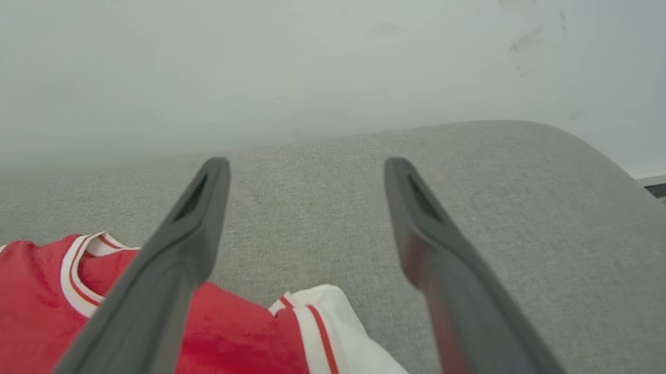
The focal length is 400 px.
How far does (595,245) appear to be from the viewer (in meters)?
0.308

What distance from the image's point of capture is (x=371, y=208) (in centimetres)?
34.1

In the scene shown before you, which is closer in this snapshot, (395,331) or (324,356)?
(324,356)

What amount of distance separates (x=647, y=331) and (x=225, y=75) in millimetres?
512

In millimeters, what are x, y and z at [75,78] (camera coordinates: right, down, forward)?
(-365, -152, 509)

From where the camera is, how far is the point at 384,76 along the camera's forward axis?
57.5 cm

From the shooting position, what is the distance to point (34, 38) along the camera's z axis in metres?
0.469

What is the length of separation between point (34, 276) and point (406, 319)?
27.0 cm

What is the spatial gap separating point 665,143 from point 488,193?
0.613m

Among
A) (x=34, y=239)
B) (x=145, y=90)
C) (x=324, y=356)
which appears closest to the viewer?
(x=324, y=356)

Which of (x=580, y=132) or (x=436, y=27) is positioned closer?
(x=436, y=27)

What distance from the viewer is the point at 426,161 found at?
1.294ft

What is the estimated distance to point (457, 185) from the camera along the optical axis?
1.188 ft

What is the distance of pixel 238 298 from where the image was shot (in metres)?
0.230

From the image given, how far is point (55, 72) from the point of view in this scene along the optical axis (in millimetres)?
501

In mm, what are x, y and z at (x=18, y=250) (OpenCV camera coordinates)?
(-256, 53, 300)

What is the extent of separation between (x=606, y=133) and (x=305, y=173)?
599mm

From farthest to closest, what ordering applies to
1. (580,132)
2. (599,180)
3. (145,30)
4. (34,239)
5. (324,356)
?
(580,132) → (145,30) → (599,180) → (34,239) → (324,356)

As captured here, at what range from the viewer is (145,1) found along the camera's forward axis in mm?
462

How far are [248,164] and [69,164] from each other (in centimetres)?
38.4

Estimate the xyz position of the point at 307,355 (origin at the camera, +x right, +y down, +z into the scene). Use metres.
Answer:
(-0.013, 0.084, 0.203)

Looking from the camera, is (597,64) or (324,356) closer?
(324,356)
